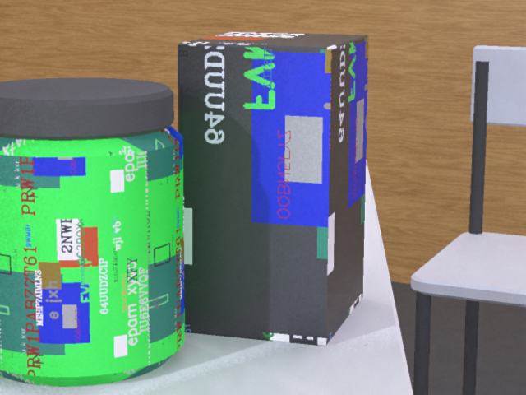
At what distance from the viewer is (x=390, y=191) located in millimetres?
3809

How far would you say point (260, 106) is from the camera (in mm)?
491

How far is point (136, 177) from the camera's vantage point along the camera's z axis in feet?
1.459

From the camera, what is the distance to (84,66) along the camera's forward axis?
4.178m

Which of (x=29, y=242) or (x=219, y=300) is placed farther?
(x=219, y=300)

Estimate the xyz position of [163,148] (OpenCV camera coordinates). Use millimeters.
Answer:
(-37, -18, 454)

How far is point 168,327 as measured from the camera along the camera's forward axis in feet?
1.541

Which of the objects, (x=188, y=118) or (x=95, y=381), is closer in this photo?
(x=95, y=381)

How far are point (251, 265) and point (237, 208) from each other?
0.025 m

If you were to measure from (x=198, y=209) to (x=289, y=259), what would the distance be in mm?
44

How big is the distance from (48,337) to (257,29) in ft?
11.467

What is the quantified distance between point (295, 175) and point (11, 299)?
0.409ft

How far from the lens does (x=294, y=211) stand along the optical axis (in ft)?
1.626

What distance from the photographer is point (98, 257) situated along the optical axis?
0.443 meters

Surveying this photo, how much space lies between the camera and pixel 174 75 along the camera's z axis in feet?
13.264

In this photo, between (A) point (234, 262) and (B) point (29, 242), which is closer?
(B) point (29, 242)

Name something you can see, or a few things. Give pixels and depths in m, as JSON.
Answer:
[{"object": "box", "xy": [273, 183], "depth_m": 0.496}]

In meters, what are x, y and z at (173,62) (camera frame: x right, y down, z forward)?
(-0.301, -0.450, 4.037)
